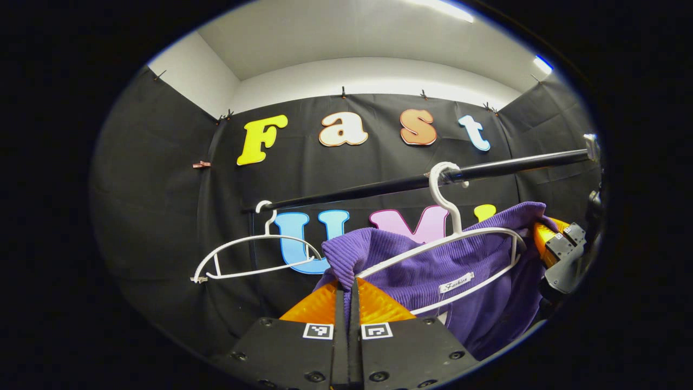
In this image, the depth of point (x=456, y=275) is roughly 156 mm.
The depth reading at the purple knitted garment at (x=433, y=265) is 166 mm.
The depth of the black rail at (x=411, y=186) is 195 mm.
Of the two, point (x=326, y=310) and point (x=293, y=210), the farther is point (x=293, y=210).
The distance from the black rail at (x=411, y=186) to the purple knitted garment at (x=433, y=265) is 110 mm.
